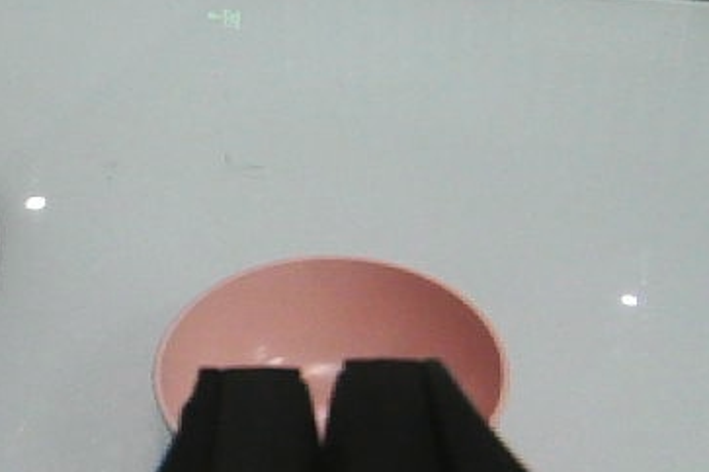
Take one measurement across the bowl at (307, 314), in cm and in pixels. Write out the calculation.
Actual span: about 13.1 cm
Edge pixels: (161, 344), (500, 344)
Span in the image = 500 - 161 = 339 px
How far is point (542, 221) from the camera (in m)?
0.553
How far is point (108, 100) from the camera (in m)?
0.703
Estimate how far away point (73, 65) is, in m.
0.757
